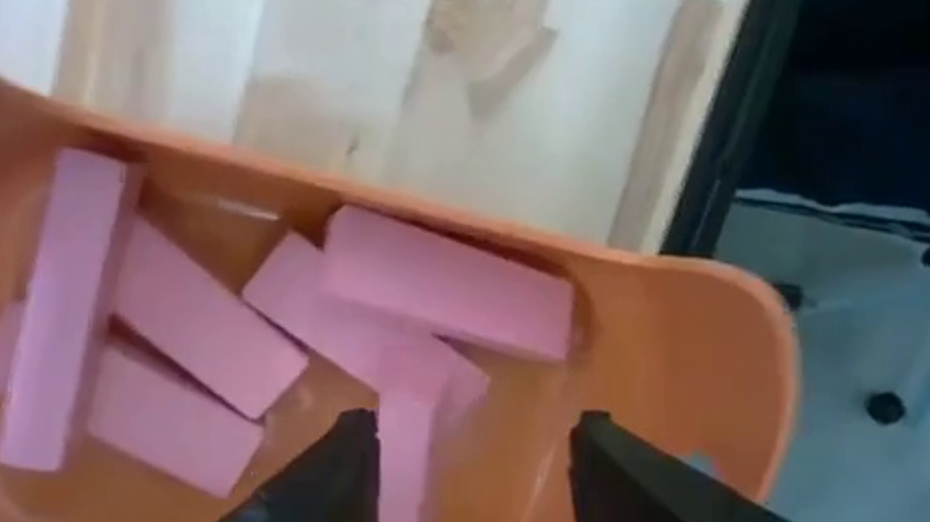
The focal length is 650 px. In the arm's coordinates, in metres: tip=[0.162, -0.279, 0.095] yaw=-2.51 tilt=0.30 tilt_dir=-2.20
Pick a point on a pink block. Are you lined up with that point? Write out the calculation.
Pink block: at (458, 292)
Going straight down, the gripper lands at: (376, 325)
Gap right in the picture ≈ 0.020 m
Gap up in the picture ≈ 0.011 m
Picture right, in the arm's axes = (cos(yaw), sin(yaw)) = (cos(-2.51), sin(-2.51)) = (-0.807, -0.590)
Picture up, in the arm's axes = (-sin(yaw), cos(yaw)) = (0.590, -0.807)
Move = gap right * picture right + gap up * picture up = 0.020 * (-0.807, -0.590) + 0.011 * (0.590, -0.807) = (-0.010, -0.021) m
Target = tip + move = (0.162, -0.279) + (-0.010, -0.021) = (0.152, -0.300) m
Length of the move = sqrt((-0.010)^2 + (-0.021)^2) = 0.023 m
Lined up (within 0.02 m)? 0.023 >= 0.02, so no
